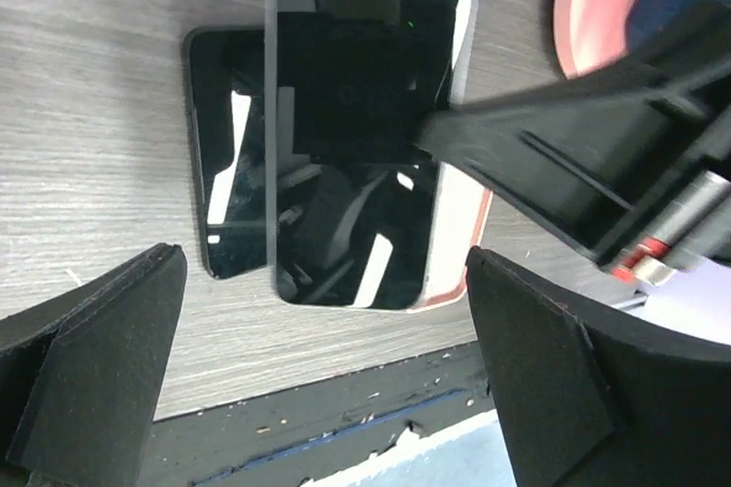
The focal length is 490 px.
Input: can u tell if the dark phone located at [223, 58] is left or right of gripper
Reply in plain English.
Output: The dark phone located at [223, 58] lies to the gripper's left.
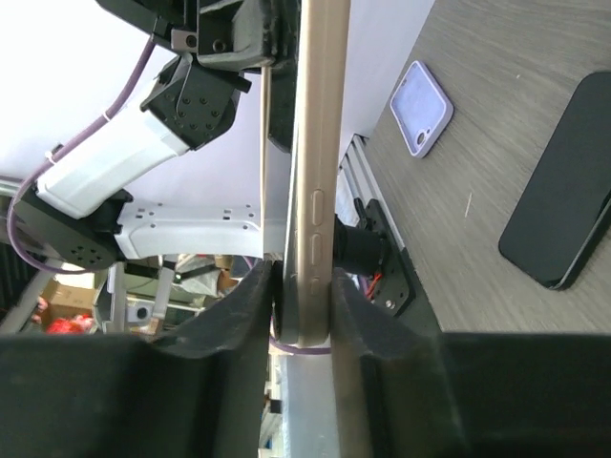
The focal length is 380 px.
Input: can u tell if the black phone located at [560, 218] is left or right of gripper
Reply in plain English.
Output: The black phone located at [560, 218] lies to the gripper's right.
